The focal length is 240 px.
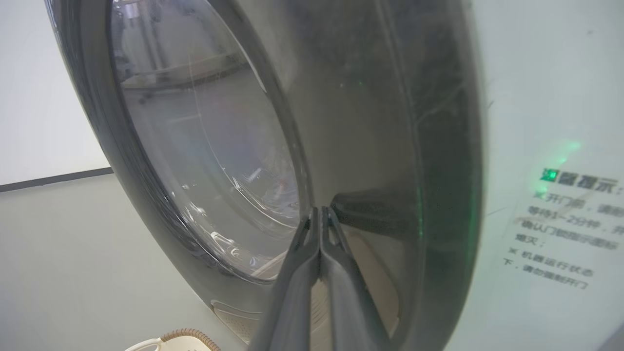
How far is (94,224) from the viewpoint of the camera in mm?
873

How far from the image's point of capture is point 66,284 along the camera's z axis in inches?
25.09

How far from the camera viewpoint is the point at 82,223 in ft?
2.889

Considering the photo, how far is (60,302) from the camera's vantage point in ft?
1.909

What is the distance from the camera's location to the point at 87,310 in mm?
561

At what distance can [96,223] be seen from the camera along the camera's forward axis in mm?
877

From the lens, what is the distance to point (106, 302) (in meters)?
0.581

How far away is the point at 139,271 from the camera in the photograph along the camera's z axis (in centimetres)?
67.5
